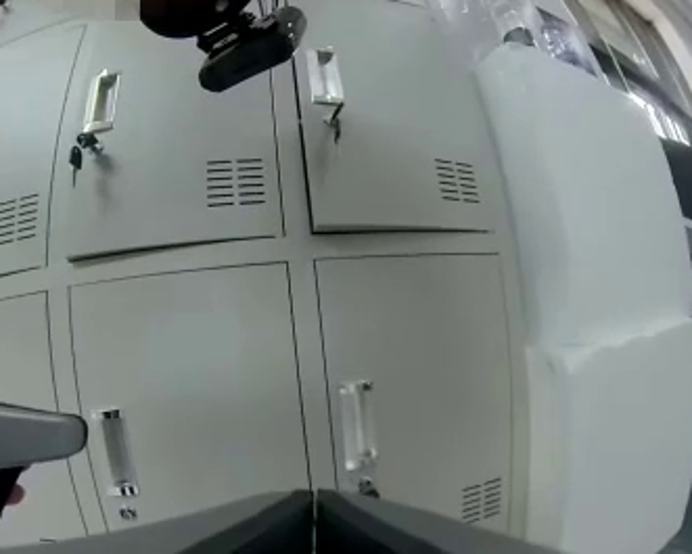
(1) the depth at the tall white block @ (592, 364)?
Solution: Approximately 358mm
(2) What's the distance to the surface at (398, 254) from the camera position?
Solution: Approximately 395mm
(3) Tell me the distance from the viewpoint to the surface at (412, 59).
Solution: Approximately 468mm
